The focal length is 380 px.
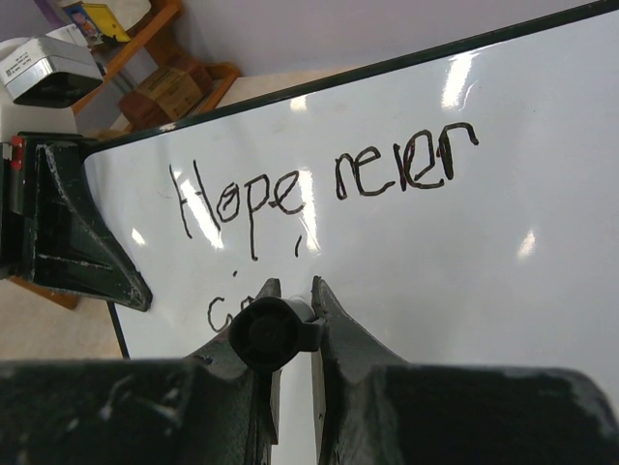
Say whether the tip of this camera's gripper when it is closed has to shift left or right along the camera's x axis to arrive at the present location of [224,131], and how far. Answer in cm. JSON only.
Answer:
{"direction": "left", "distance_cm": 4.7}

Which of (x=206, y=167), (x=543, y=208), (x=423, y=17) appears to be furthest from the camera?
(x=423, y=17)

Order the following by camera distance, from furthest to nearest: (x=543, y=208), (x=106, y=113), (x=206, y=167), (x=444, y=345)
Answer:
(x=106, y=113)
(x=206, y=167)
(x=444, y=345)
(x=543, y=208)

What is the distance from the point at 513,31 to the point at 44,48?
0.260m

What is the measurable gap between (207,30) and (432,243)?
0.643 meters

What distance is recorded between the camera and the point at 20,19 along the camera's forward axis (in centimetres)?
66.9

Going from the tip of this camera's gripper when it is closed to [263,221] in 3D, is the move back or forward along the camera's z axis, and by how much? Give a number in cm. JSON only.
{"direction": "forward", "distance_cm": 8.3}

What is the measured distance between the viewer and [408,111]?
195 millimetres

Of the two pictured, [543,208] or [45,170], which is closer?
[543,208]

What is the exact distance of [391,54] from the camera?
0.583m

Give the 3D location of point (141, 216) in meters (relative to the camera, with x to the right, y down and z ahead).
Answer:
(-0.114, -0.013, 0.257)

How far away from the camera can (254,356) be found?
7.8 centimetres

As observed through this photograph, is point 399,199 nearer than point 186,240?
Yes

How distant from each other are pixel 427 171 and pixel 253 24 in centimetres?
55.1

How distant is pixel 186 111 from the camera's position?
2.247 feet

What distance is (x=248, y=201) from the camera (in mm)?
232

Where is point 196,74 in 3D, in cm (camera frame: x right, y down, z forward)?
(-20.1, -28.8, 67.2)

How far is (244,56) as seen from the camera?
691 millimetres

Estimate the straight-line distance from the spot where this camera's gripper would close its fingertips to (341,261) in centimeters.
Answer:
7.5

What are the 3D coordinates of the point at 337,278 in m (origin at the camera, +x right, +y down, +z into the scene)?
(0.016, 0.025, 0.223)

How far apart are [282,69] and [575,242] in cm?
61.1

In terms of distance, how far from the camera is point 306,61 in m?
0.649

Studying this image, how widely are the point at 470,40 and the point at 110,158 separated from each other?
22.9cm

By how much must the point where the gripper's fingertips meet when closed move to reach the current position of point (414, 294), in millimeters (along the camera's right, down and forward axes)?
(62, 13, 61)

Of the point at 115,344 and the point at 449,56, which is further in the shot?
the point at 115,344

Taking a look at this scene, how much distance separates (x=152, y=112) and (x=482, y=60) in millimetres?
603

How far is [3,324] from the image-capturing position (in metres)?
0.560
